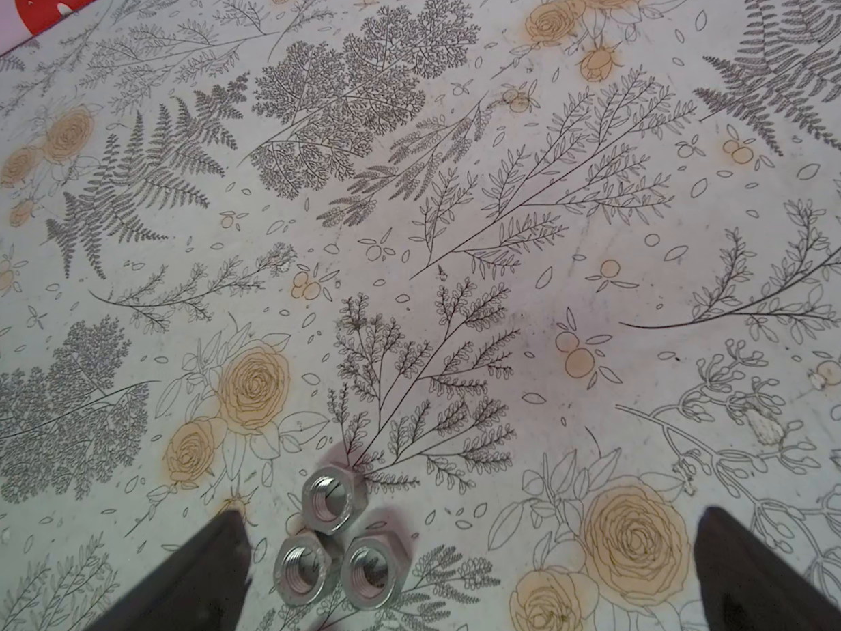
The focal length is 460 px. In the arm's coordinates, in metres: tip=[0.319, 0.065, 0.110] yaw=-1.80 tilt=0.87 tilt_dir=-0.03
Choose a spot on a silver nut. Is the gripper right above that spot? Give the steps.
Silver nut: pixel (373, 574)
Where the gripper would land: (528, 510)
Offset right in the image ≈ -0.064 m
Offset up in the image ≈ -0.024 m
Image right, in the arm's axes = (cos(yaw), sin(yaw)) = (cos(-1.80), sin(-1.80)) = (-0.227, -0.974)
Image up, in the arm's axes = (-sin(yaw), cos(yaw)) = (0.974, -0.227)
Move = offset right × image right + offset up × image up = -0.064 × (-0.227, -0.974) + (-0.024) × (0.974, -0.227) = (-0.009, 0.068) m
New position = tip + move = (0.319, 0.065) + (-0.009, 0.068) = (0.310, 0.133) m
Distance to move = √((-0.009)² + 0.068²) = 0.069 m
Lined up (within 0.02 m)? 0.069 ≥ 0.02, so no
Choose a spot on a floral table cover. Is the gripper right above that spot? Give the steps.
Floral table cover: pixel (568, 199)
Where the gripper would land: (528, 510)
Offset right in the image ≈ 0.024 m
Offset up in the image ≈ 0.129 m
Image right, in the arm's axes = (cos(yaw), sin(yaw)) = (cos(-1.80), sin(-1.80)) = (-0.227, -0.974)
Image up, in the arm's axes = (-sin(yaw), cos(yaw)) = (0.974, -0.227)
Move = offset right × image right + offset up × image up = 0.024 × (-0.227, -0.974) + 0.129 × (0.974, -0.227) = (0.120, -0.053) m
New position = tip + move = (0.319, 0.065) + (0.120, -0.053) = (0.439, 0.012) m
Distance to move = √(0.120² + (-0.053)²) = 0.131 m
Lined up (within 0.02 m)? 0.131 ≥ 0.02, so no
